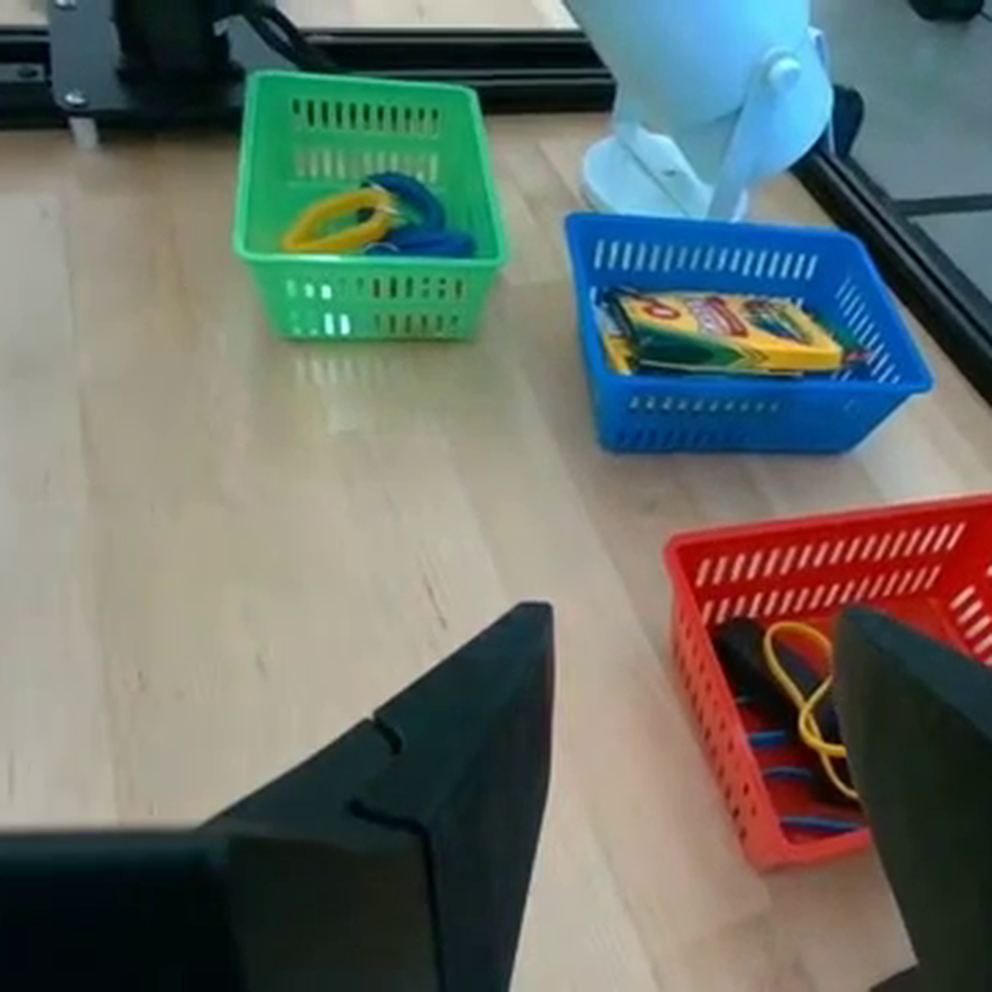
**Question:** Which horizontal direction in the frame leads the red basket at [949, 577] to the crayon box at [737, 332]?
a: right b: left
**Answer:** b

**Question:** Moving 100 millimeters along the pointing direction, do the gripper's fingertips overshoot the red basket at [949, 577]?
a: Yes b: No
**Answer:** b

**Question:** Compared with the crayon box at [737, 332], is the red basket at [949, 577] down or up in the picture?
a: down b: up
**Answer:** a

